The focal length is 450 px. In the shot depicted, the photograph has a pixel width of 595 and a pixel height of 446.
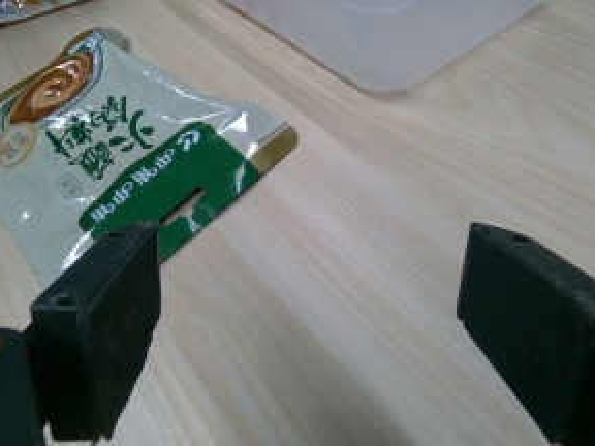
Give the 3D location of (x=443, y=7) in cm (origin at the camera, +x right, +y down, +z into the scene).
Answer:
(6.1, -9.1, 19.1)

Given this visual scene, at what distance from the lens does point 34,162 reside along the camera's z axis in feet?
0.717

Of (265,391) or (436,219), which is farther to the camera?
(436,219)

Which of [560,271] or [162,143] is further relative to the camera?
[162,143]

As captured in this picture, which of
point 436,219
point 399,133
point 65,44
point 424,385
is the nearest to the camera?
point 424,385

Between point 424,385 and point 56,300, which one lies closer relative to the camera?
point 56,300

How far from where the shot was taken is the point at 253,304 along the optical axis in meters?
0.168

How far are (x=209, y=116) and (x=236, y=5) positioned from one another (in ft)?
0.352

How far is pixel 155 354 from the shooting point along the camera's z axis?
16.1cm

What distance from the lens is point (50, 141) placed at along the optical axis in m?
0.223

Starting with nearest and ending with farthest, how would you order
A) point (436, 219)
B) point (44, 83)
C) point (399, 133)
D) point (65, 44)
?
point (436, 219)
point (399, 133)
point (44, 83)
point (65, 44)

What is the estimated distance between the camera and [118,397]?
0.074m

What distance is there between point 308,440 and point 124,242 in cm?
9.0

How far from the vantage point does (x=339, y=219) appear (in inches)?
7.32

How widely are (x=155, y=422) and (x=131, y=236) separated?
0.087 m

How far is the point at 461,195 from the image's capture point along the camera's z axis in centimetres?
18.7

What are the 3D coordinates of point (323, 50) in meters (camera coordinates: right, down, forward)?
(0.013, -0.088, 0.227)

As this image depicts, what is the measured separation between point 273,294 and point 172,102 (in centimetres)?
11.7

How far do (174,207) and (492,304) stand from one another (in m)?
0.138

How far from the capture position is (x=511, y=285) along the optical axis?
0.085 meters

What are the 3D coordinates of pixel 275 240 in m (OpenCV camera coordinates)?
(-0.009, 0.007, 0.183)

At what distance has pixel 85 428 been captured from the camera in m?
0.066

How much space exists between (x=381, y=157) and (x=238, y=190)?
0.214ft
